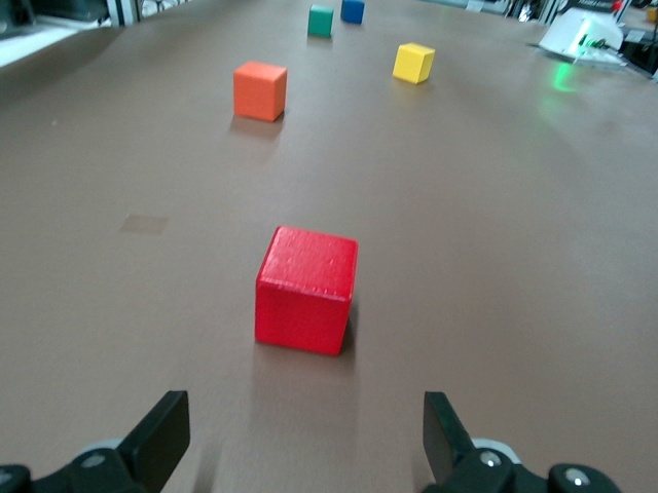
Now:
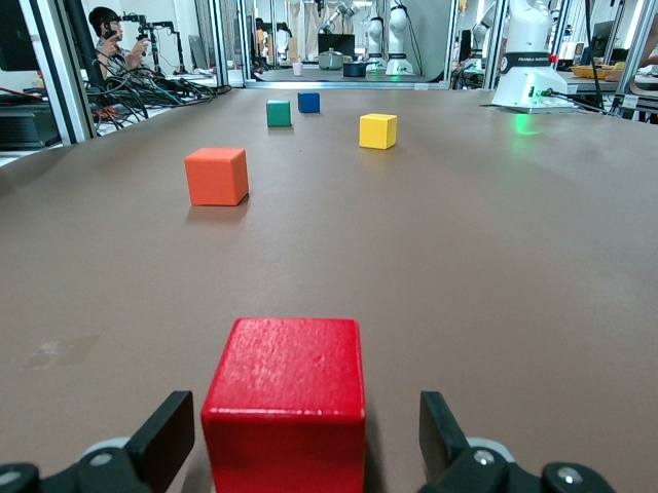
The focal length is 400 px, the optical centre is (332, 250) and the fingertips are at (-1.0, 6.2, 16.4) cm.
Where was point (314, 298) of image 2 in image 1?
[330, 219]
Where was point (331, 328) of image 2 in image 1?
[339, 243]
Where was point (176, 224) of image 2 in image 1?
[221, 131]
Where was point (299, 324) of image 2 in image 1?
[319, 237]
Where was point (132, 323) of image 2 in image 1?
[192, 212]
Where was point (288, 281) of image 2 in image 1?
[310, 200]
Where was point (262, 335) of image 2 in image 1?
[294, 240]
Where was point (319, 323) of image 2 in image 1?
[332, 238]
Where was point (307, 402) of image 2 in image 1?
[318, 284]
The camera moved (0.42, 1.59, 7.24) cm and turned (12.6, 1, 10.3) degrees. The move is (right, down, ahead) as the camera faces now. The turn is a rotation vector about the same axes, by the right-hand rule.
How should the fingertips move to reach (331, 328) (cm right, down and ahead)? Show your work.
Same point in image 1: (339, 243)
Lens distortion: small
Without the rotation = (339, 243) rotated by (-12.6, -1, -10.3) degrees = (339, 331)
Shift in x = 339 - 331 = 8 px, too small to triangulate
Depth by eye ≈ 14.8 cm
Right of the camera = (x - centre x) × depth / focal length = (331 - 332) × 14.8 / 400 = 0.0 cm
Down from the camera = (y - centre y) × depth / focal length = (328 - 250) × 14.8 / 400 = 2.9 cm
From the fingertips = (right, down, depth) - fingertips = (0.0, 2.9, 14.8) - (-1.0, 6.2, 16.4) = (1.0, -3.3, -1.6) cm
Between the fingers? no
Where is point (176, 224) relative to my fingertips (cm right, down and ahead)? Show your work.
Same point in image 1: (221, 131)
Lens distortion: small
Without the rotation = (221, 131) rotated by (-12.6, -1, -10.3) degrees = (206, 243)
Shift in x = 206 - 176 = 30 px
Pixels from centre = 206 - 332 = -126 px
Depth = (focal length × move right - pixels from centre × move ahead) / shift = (400 × 0.42 - (-126) × 7.24) / 30 = (168 - (-912.24)) / 30 = 1080.24 / 30 = 36.0 cm
Right of the camera = (x - centre x) × depth / focal length = (176 - 332) × 36.0 / 400 = -14.0 cm
Down from the camera = (y - centre y) × depth / focal length = (224 - 250) × 36.0 / 400 = -2.3 cm
From the fingertips = (right, down, depth) - fingertips = (-14.0, -2.3, 36.0) - (-1.0, 6.2, 16.4) = (-13.0, -8.5, 19.6) cm
Between the fingers? no
